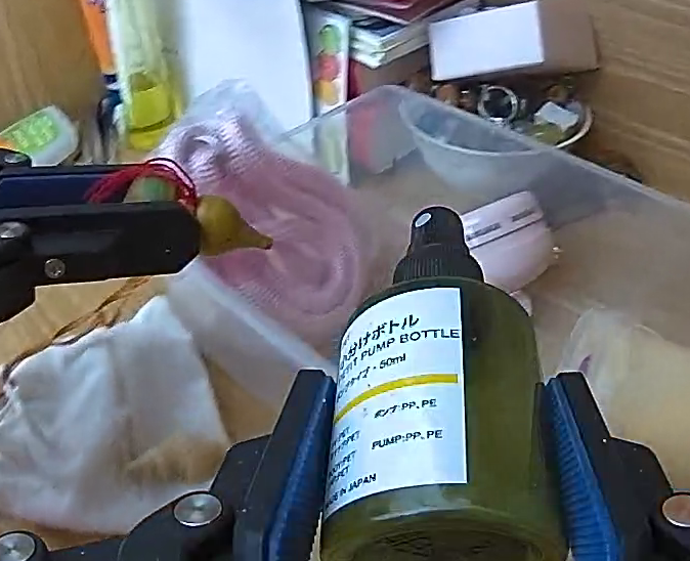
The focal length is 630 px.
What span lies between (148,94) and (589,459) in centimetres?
41.0

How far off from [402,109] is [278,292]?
0.132 metres

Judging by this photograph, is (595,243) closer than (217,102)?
No

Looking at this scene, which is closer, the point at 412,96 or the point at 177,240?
the point at 177,240

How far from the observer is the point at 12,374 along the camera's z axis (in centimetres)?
23.1

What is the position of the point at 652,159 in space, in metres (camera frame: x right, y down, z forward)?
(0.187, -0.073, 0.350)

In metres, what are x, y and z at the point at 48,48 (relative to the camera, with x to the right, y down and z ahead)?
(-0.241, -0.176, 0.440)

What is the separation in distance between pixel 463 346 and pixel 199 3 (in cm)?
35.9

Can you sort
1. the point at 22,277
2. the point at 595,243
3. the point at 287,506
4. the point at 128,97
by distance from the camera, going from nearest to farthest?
1. the point at 287,506
2. the point at 22,277
3. the point at 595,243
4. the point at 128,97

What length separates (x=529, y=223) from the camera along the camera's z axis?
0.259 m

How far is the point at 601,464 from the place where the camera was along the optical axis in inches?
3.36

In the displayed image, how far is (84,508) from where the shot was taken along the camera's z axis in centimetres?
20.4

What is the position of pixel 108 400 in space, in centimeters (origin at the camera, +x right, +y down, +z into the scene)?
(-9.1, 4.6, 22.7)

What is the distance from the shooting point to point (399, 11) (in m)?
0.313

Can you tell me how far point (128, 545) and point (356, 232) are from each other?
0.771 ft

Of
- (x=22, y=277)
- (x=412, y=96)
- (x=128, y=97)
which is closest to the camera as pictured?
(x=22, y=277)

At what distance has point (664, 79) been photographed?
0.318 m

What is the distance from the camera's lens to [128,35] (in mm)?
391

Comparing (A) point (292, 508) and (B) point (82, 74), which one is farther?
(B) point (82, 74)

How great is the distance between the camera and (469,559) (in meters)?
0.093

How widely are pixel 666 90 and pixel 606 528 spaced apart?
324mm

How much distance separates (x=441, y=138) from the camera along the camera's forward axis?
328 millimetres

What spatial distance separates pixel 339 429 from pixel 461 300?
0.031 m
